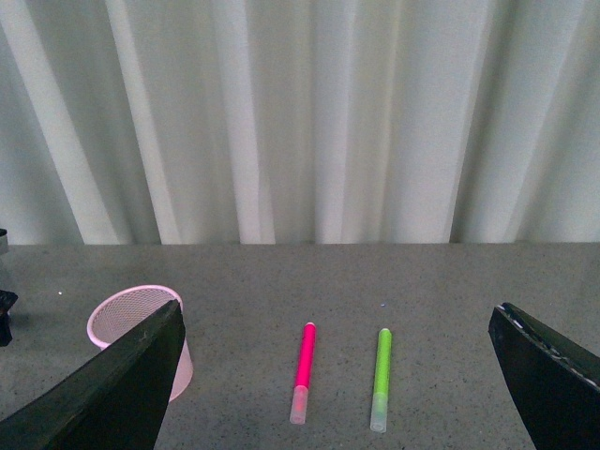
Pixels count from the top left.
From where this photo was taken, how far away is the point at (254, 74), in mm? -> 521 mm
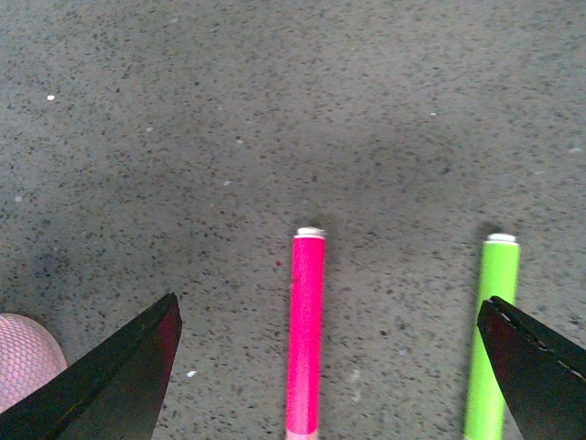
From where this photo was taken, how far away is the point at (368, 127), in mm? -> 194 mm
